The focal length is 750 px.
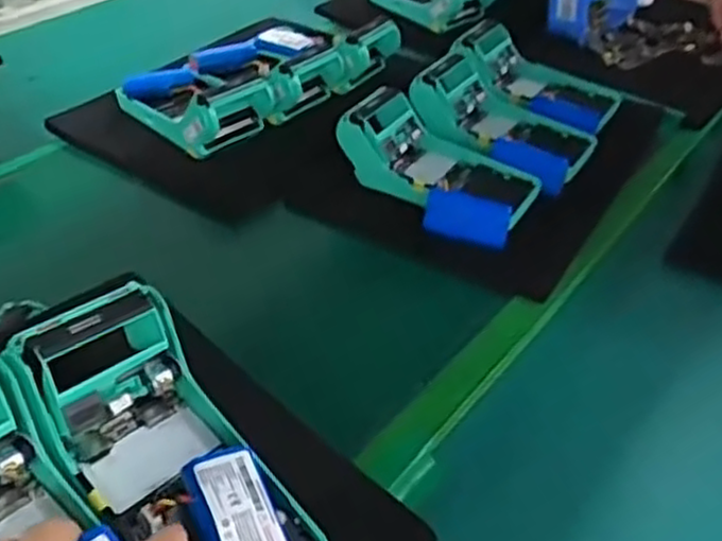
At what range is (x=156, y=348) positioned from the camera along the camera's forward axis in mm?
385

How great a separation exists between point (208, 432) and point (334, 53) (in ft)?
1.473

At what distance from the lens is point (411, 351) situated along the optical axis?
1.880 ft

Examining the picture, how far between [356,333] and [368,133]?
0.558ft

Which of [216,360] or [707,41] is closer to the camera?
[216,360]

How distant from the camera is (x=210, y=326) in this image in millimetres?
615

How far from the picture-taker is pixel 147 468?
1.263 ft

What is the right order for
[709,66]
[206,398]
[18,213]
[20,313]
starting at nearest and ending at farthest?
1. [206,398]
2. [20,313]
3. [18,213]
4. [709,66]

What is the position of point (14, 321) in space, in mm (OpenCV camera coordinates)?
(-200, 29, 443)

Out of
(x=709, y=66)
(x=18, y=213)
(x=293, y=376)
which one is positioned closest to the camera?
(x=293, y=376)

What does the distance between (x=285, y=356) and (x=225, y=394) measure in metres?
0.184

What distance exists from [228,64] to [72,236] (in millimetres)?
252

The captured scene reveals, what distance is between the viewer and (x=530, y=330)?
551 millimetres

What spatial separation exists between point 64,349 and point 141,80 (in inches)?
17.65

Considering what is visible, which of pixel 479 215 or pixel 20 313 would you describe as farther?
pixel 479 215

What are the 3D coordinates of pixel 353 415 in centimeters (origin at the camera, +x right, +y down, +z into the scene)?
(-0.6, 10.7, 56.3)

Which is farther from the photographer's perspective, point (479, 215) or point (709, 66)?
point (709, 66)

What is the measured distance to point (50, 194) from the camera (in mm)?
661

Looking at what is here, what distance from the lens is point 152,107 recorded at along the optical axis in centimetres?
72.4

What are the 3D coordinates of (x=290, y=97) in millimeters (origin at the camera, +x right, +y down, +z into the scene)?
(-66, -163, 705)

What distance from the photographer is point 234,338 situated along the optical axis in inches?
23.86

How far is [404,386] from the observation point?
0.562 meters

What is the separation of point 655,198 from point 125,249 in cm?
46.7
